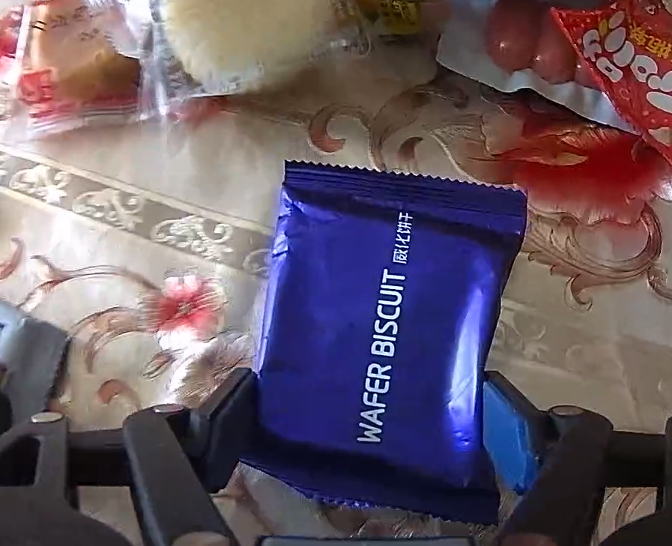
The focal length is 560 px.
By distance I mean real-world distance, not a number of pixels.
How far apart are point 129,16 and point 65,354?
0.382 ft

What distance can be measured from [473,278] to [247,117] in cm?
10.5

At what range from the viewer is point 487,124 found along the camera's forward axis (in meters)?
0.19

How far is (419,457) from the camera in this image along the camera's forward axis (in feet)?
0.43

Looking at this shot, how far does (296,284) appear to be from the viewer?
0.15m

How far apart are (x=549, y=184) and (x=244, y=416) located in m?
0.13

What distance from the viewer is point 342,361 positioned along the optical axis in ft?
0.46

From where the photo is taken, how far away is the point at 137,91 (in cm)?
19.6

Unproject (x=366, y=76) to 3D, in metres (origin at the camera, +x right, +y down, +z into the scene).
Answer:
(0.011, -0.074, 0.201)

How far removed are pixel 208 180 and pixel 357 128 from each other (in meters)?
0.06

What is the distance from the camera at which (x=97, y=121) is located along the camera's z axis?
0.652 ft

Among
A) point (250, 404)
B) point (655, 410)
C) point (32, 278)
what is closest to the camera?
point (250, 404)

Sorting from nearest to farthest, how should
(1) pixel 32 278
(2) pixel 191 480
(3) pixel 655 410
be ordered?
(2) pixel 191 480 < (3) pixel 655 410 < (1) pixel 32 278

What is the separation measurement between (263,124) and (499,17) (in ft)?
0.33

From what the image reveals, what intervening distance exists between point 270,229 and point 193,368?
0.168ft

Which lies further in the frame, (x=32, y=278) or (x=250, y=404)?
(x=32, y=278)

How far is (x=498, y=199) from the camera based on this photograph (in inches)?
5.94

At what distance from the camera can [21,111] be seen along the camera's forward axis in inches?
8.07

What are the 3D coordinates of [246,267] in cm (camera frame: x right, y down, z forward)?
(-2.9, -0.2, 17.8)

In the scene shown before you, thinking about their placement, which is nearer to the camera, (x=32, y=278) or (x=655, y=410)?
(x=655, y=410)

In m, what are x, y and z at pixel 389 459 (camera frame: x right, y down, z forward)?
(0.013, 0.046, 0.132)

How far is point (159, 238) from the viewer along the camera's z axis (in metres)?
0.18

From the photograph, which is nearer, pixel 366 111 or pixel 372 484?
pixel 372 484
